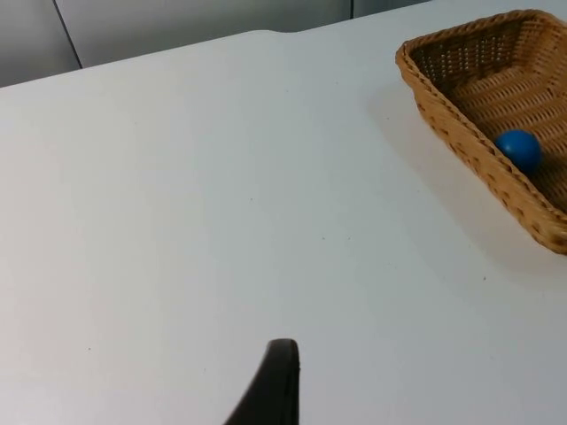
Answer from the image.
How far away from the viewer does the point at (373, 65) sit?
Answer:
66.4 cm
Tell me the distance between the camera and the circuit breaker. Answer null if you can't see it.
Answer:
null
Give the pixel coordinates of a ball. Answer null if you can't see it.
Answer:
(519, 150)
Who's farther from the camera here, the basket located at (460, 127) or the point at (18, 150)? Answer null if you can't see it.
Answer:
the point at (18, 150)
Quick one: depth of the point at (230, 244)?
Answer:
49.3 cm
